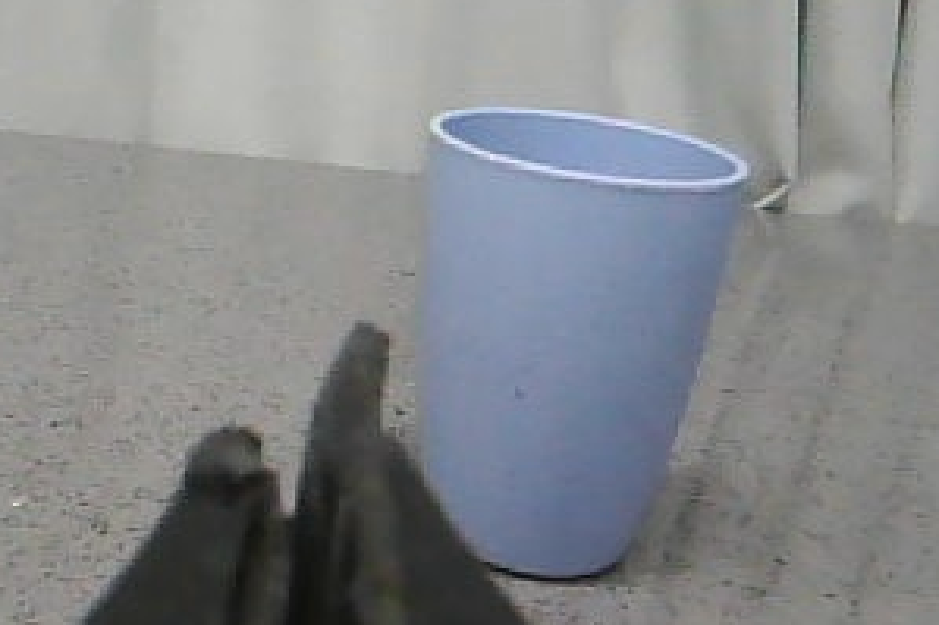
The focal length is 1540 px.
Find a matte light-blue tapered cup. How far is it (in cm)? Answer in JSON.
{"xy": [576, 227], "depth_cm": 34.9}
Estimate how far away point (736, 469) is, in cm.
47.1
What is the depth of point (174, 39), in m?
0.786
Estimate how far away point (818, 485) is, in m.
0.464
